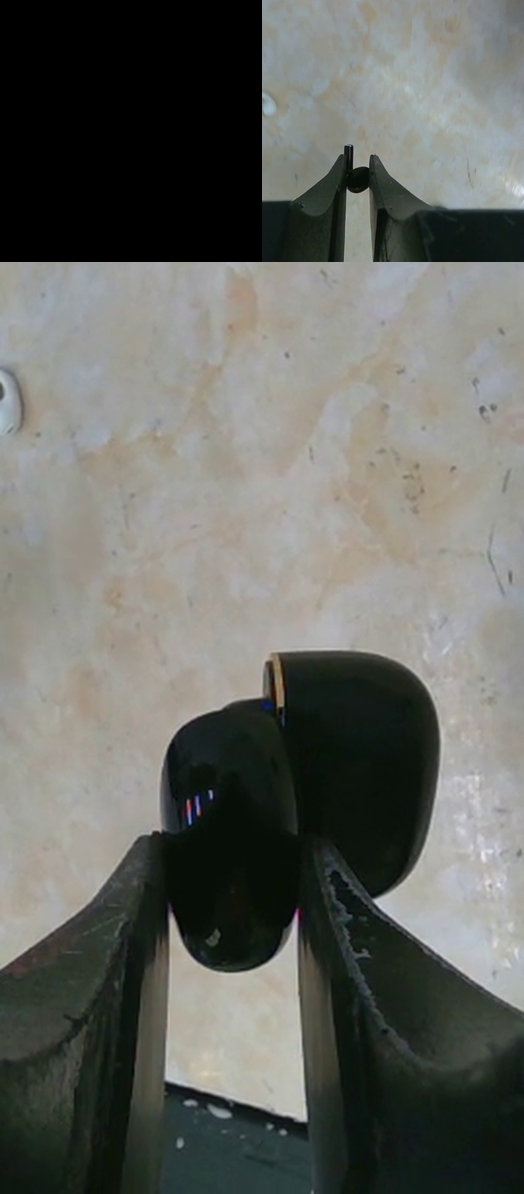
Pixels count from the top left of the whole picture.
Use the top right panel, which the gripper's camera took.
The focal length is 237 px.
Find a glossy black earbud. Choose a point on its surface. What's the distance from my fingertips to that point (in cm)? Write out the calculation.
Where the fingertips would meet: at (359, 161), depth ≈ 14.9 cm
Glossy black earbud: at (357, 179), depth ≈ 14.1 cm
Ahead = object depth − fingertip depth = 14.1 − 14.9 = -0.8 cm
Right of the fingertips ≈ -0.1 cm
Down from the fingertips ≈ 1.0 cm
Distance = √(ahead² + right² + down²) = √((-0.8)² + (-0.1)² + 1.0²) = 1.3 cm
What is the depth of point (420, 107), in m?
0.228
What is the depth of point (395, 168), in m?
0.228
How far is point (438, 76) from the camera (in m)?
0.229
